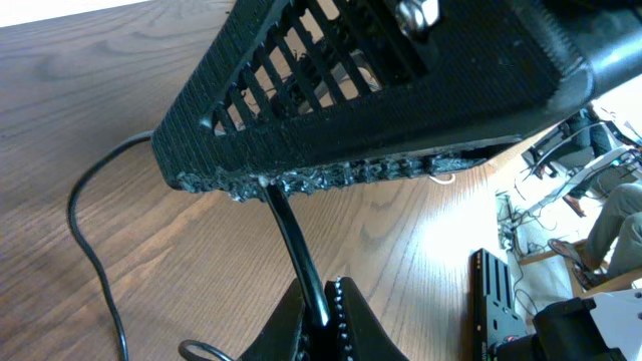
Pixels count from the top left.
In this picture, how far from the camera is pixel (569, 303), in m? 0.329 m
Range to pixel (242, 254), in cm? 36.7 cm
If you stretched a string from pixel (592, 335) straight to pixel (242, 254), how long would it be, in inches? 14.0 in
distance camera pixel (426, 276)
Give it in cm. 48.2 cm
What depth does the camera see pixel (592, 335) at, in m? 0.304 m
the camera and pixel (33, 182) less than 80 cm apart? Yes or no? yes
